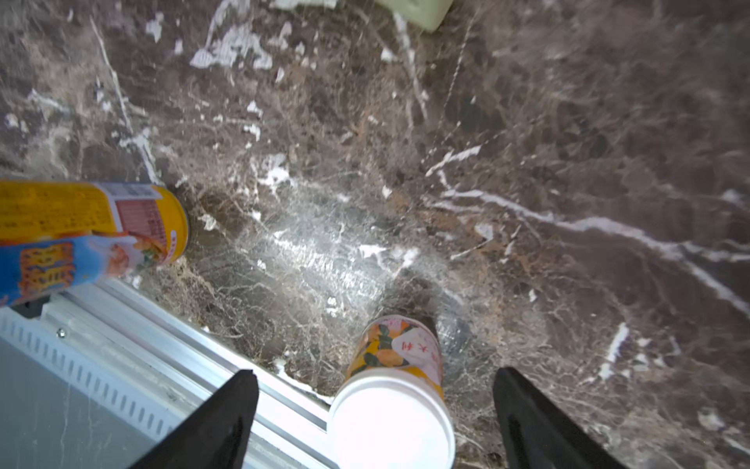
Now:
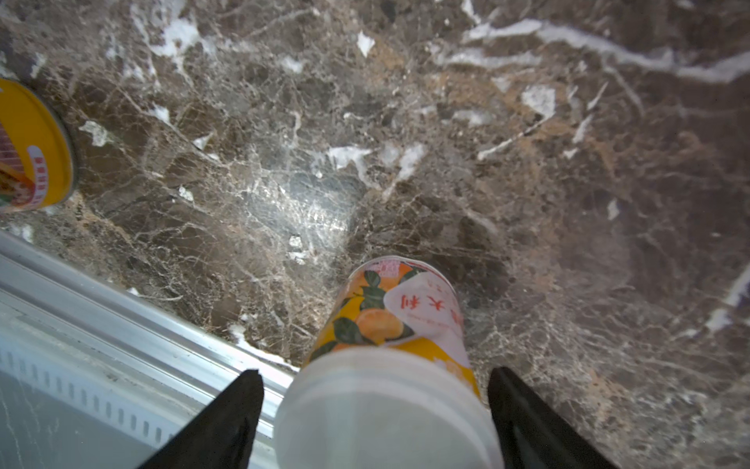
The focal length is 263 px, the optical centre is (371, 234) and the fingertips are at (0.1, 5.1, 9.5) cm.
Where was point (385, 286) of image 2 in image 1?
[392, 335]
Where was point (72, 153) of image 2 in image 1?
[189, 232]
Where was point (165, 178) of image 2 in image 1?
[249, 253]
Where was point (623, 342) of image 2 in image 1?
[550, 385]
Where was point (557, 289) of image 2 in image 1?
[503, 344]
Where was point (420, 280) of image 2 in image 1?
[414, 333]
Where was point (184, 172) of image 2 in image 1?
[263, 250]
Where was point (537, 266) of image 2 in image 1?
[490, 328]
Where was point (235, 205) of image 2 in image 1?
[294, 274]
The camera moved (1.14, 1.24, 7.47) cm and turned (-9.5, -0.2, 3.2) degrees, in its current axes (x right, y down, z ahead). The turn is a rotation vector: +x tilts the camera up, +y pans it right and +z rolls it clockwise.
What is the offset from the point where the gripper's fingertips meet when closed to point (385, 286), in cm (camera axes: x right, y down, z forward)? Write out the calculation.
Match in image 1: (392, 335)
Lens distortion: small, but non-square pixels can throw off triangulation
Depth ~ 10.2 cm
Right of the camera = (x - centre x) * depth / focal length = (385 - 371) * 10.2 / 263 = 0.5 cm
Down from the camera = (y - centre y) * depth / focal length = (286 - 234) * 10.2 / 263 = 2.0 cm
From the fingertips = (right, down, depth) - fingertips = (0.5, 2.0, 10.2) - (0.1, 5.1, 9.5) = (0.4, -3.1, 0.7) cm
Is that point where the fingertips would close? no
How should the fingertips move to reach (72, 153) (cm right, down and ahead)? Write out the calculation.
Match in image 1: (189, 232)
Lens distortion: small
Corrected for the turn = (189, 232) rotated by (9.5, 0.2, -3.2) degrees = (187, 198)
Parallax in x = 187 - 72 = 115 px
Pixels from centre = 187 - 371 = -184 px
Depth = (focal length * move right - pixels from centre * move ahead) / parallax = (263 * 1.14 - (-184) * 7.47) / 115 = (299.82 - (-1374.48)) / 115 = 1674.3 / 115 = 14.6 cm
Right of the camera ~ -16.7 cm
Down from the camera ~ -4.2 cm
From the fingertips = (right, down, depth) - fingertips = (-16.7, -4.2, 14.6) - (0.1, 5.1, 9.5) = (-16.8, -9.3, 5.1) cm
Is that point where the fingertips would close? no
